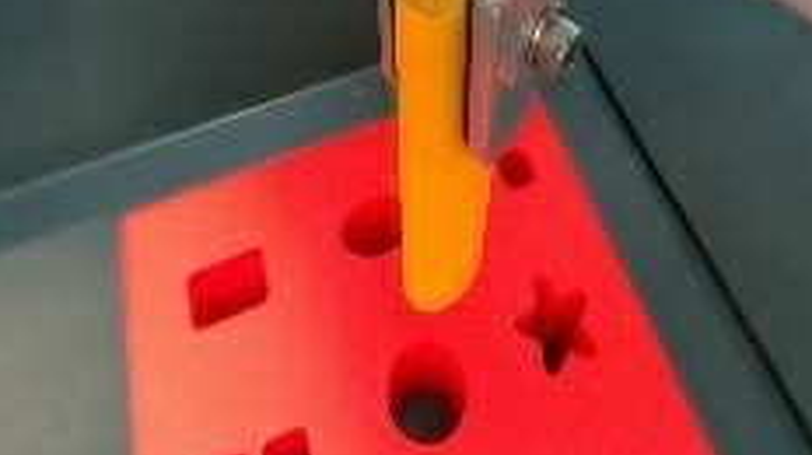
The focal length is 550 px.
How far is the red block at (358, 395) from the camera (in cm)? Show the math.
True size ≈ 23.6 cm
Opposite edges: (135, 408), (673, 378)
Size in pixels = √((673 − 135)² + (408 − 378)²) = 539 px
Distance from the camera = focal length × true size ÷ size in pixels = 550 × 23.6 ÷ 539 = 24.1 cm
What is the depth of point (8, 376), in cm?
28.4
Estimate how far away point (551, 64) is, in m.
0.114
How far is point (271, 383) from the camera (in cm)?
23.8
